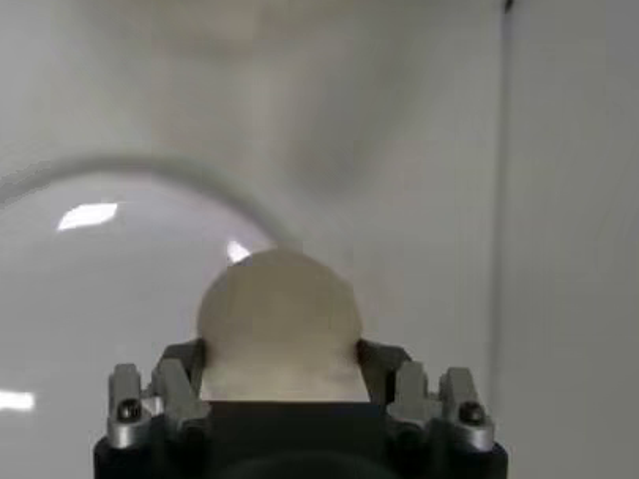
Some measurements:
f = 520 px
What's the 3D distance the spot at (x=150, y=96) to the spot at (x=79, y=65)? 5.9 cm.
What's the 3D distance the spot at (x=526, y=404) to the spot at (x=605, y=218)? 17.7 cm.
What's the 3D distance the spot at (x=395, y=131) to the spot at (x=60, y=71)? 28.6 cm.
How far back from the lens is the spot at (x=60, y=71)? 37.9 cm.
